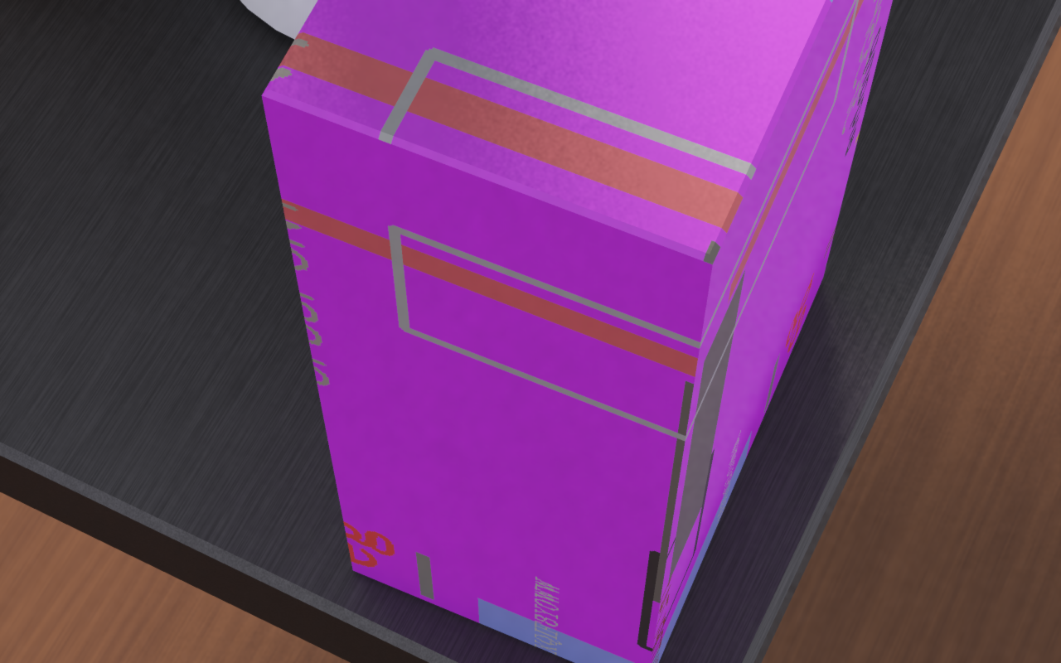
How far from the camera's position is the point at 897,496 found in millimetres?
1431

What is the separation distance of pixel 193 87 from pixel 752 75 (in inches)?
9.13

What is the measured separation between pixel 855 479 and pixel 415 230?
1.165 metres

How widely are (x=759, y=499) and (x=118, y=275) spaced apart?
0.477 feet

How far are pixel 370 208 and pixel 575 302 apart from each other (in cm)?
3.1

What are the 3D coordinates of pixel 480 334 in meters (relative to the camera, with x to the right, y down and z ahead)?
(-0.007, 0.000, 0.320)

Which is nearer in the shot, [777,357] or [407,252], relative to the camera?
[407,252]

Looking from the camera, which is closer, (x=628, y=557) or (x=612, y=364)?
(x=612, y=364)

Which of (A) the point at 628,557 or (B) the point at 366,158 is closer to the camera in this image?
(B) the point at 366,158

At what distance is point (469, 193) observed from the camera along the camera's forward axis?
0.285m

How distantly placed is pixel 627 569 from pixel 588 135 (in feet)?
0.375

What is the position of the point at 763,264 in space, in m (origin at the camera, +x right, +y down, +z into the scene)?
(0.036, -0.010, 0.336)

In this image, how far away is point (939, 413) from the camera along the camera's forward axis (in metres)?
1.459

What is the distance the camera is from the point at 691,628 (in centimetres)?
43.3

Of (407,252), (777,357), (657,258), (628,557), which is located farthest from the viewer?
(777,357)

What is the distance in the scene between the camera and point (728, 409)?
0.370m

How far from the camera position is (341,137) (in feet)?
0.940

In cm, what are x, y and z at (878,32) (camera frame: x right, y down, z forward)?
(6.0, -5.2, 37.7)

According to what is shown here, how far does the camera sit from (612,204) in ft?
0.911

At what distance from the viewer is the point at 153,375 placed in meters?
0.459

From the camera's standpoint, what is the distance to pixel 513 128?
0.283 metres

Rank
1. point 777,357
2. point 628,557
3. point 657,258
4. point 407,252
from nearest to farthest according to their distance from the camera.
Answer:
1. point 657,258
2. point 407,252
3. point 628,557
4. point 777,357

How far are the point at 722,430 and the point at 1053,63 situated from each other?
1.283 metres
